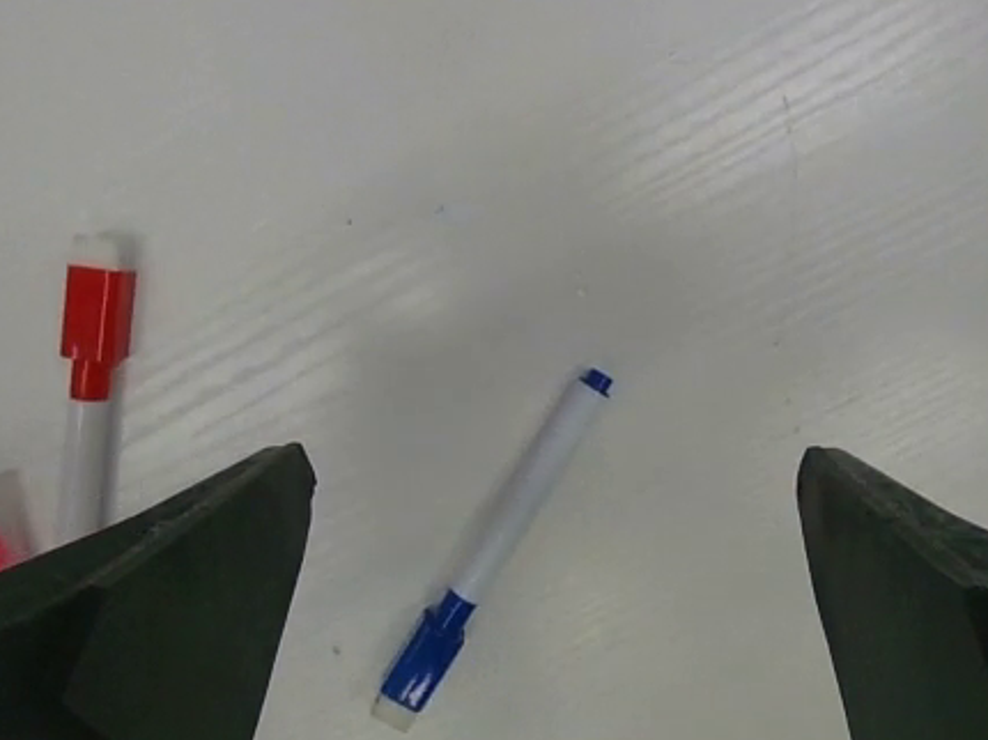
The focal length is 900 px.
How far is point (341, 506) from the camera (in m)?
0.243
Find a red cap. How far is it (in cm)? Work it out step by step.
Pixel: (99, 293)
Edge pixels: (90, 401), (102, 266)
Size in pixels = sqrt((102 - 90)^2 + (401 - 266)^2) = 136 px
True size: about 3.4 cm
Depth = focal length * true size / size in pixels = 900 * 3.4 / 136 = 22.5 cm
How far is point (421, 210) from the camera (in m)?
0.237
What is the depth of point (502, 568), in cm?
24.9
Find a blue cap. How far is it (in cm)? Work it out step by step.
Pixel: (435, 644)
Edge pixels: (399, 703), (461, 598)
Size in pixels = sqrt((461 - 399)^2 + (703 - 598)^2) = 122 px
True size: about 3.3 cm
Depth = focal length * true size / size in pixels = 900 * 3.3 / 122 = 24.3 cm
